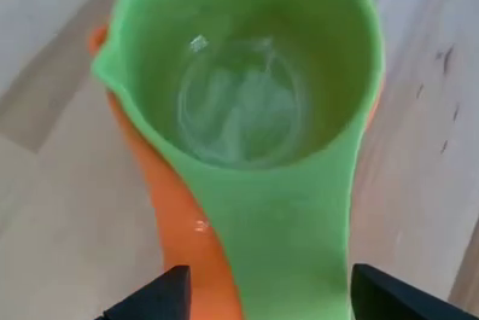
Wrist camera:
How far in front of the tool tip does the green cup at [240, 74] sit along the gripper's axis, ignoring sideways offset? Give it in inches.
2.9
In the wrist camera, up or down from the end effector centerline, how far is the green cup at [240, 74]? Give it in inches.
up 2.1
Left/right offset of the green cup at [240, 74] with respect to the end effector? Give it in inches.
left 0.4
